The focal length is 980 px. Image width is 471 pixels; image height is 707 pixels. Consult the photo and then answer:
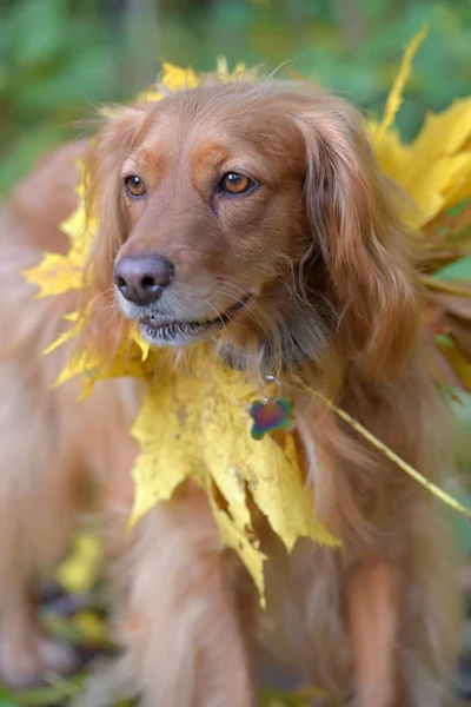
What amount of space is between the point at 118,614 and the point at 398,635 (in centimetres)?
121

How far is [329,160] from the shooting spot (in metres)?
2.06

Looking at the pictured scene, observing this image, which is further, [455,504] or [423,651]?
[423,651]

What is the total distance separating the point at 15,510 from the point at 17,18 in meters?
4.82

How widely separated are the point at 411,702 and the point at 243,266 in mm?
1370

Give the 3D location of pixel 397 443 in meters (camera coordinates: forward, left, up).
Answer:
(2.26, -0.37, -0.21)

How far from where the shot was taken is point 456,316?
2.36m

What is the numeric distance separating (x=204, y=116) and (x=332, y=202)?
0.32 metres

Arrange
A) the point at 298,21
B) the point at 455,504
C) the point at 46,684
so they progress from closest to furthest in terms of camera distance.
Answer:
1. the point at 455,504
2. the point at 46,684
3. the point at 298,21

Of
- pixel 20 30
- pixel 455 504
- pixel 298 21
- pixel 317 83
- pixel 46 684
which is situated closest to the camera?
pixel 455 504

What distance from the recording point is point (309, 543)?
2.33 meters

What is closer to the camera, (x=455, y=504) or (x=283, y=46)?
(x=455, y=504)

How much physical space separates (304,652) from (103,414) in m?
0.89

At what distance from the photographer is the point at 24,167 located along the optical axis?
605 centimetres

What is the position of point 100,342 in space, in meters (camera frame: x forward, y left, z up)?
(2.22, 0.31, 0.03)

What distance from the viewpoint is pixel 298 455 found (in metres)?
2.25

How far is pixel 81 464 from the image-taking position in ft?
10.2

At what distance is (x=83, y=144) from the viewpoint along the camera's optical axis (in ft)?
10.2

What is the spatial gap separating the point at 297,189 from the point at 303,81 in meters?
0.38

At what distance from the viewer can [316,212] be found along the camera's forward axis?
207cm

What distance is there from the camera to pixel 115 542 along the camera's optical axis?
117 inches

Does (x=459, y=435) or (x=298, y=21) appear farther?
(x=298, y=21)

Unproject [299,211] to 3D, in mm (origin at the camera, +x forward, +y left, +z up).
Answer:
(2076, -136, 301)
